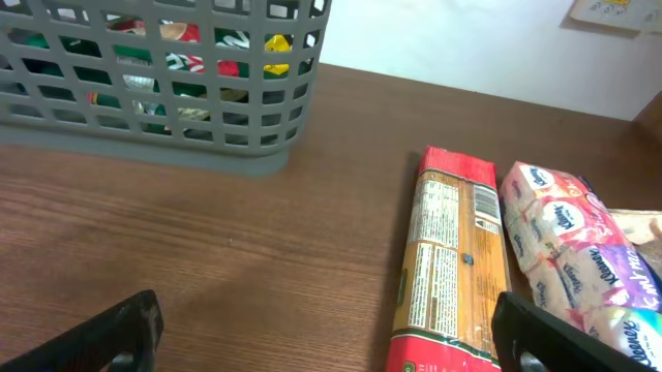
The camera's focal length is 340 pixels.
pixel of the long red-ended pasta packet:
(449, 270)
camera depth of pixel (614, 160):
49.3cm
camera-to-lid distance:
lid not found
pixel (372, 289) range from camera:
26.8cm
